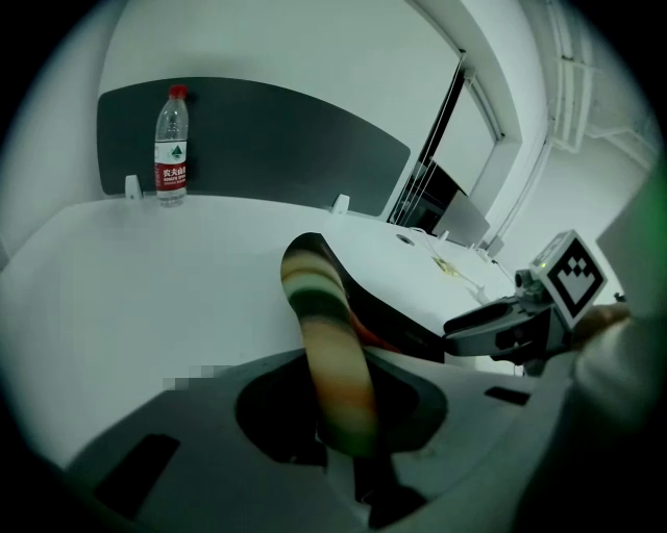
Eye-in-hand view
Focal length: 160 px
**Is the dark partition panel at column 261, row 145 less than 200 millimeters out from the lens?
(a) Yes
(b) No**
(b)

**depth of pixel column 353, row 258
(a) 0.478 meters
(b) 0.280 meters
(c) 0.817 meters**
(b)

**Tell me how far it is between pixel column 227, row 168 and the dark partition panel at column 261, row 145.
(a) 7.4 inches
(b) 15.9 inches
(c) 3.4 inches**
(c)

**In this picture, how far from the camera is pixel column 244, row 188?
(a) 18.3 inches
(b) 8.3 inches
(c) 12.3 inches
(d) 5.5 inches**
(c)

